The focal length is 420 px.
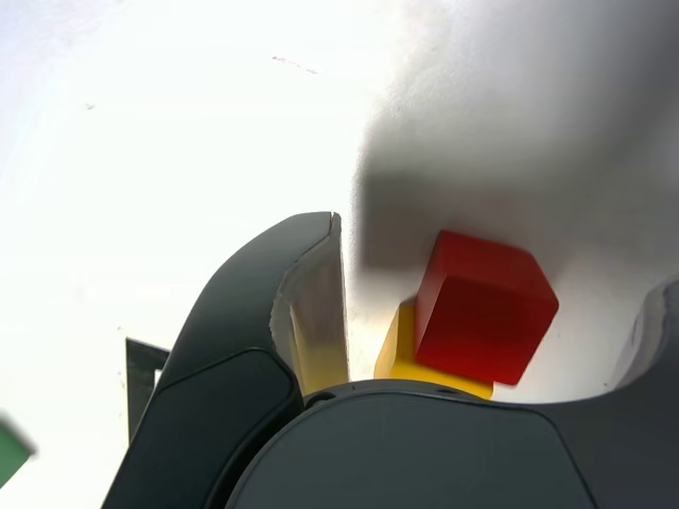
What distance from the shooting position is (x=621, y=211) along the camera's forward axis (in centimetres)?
16.0

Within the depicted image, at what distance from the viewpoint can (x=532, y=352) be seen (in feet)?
0.483

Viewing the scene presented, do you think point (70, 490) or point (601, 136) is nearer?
point (601, 136)

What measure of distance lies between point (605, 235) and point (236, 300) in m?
0.153

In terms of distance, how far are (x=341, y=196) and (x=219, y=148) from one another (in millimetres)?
56

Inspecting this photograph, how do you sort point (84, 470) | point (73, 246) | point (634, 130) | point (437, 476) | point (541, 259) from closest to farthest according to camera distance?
point (437, 476), point (634, 130), point (541, 259), point (73, 246), point (84, 470)

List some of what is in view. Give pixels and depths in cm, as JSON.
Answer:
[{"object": "red cube", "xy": [484, 304], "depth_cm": 14.3}]

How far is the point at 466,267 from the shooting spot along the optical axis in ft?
0.484

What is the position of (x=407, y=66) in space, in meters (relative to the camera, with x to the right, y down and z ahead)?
(0.026, -0.069, 0.150)

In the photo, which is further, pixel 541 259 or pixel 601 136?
pixel 541 259

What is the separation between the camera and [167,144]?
0.180 metres

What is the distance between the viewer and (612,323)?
0.182m

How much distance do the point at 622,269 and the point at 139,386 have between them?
26.4 centimetres

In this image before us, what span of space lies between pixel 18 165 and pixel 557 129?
0.239m

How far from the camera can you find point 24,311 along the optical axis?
0.241 meters

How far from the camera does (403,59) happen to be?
0.491 feet

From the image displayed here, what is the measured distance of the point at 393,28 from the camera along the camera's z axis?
146 millimetres

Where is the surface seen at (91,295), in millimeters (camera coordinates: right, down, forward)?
(-135, 22, 226)
